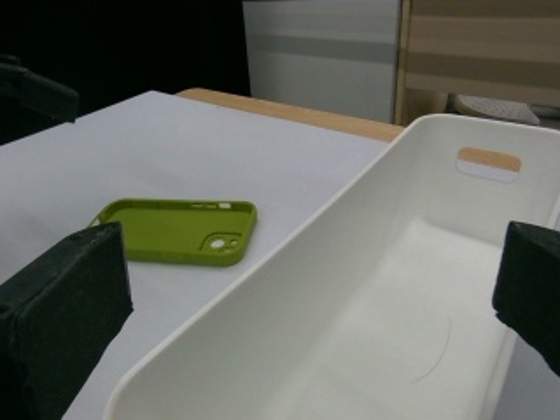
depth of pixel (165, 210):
37.4 centimetres
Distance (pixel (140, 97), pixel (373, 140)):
46.4 centimetres
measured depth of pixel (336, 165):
42.2 centimetres
